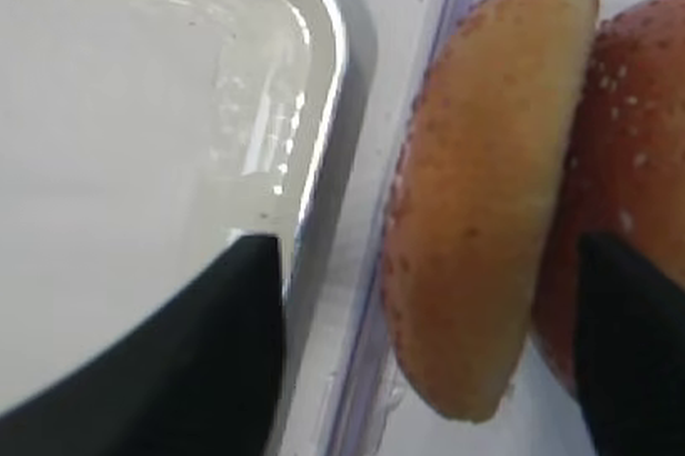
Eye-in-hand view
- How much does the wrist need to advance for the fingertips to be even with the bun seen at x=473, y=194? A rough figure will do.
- 1 centimeter
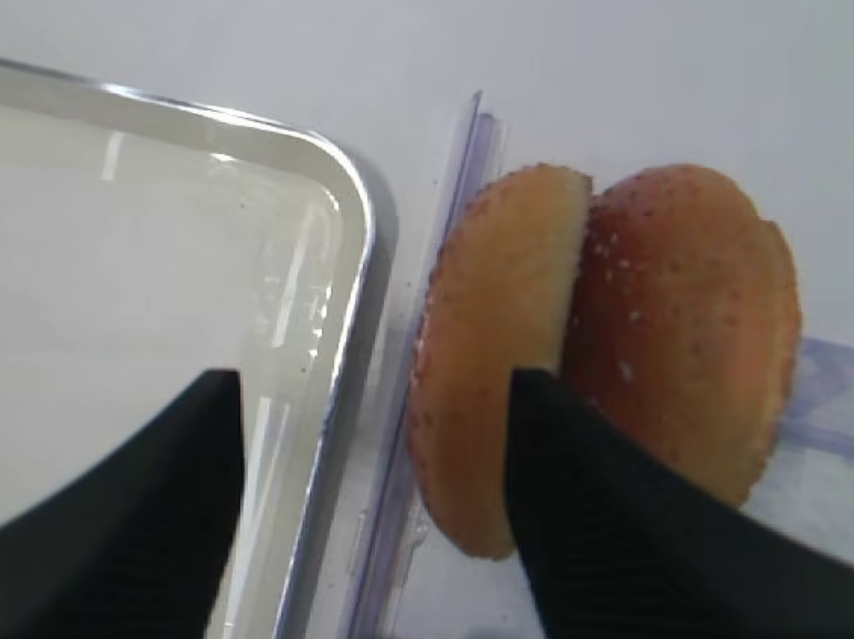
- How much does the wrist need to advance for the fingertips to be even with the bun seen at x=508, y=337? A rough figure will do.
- 2 centimeters
